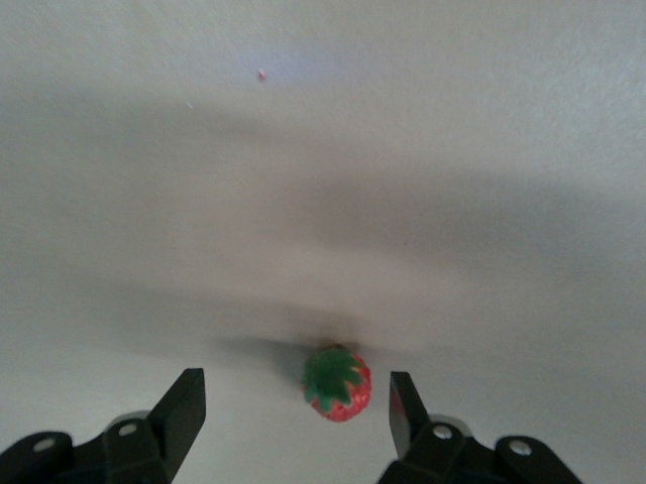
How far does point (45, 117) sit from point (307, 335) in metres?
0.14

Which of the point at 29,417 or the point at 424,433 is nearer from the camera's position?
the point at 424,433

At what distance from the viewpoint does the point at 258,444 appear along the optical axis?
213 millimetres

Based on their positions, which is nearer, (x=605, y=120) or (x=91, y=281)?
(x=605, y=120)

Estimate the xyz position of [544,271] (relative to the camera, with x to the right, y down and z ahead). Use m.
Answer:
(0.097, 0.012, 0.172)

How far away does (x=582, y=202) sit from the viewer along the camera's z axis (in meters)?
0.16

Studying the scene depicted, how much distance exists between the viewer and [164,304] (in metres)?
0.18

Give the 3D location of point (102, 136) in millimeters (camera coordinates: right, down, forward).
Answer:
(-91, -44, 157)

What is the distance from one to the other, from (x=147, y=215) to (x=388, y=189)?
0.340 feet

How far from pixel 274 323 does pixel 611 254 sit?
15.3cm

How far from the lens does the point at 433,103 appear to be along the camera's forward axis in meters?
0.15

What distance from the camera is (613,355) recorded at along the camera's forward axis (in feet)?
0.61

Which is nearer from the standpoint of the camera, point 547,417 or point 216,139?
point 216,139

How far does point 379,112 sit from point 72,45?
0.12 meters

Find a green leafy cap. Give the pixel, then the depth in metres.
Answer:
(336,382), 0.167 metres

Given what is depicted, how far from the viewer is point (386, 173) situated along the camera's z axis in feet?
0.52

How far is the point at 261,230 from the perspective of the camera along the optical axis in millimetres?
169

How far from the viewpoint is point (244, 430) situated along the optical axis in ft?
0.69
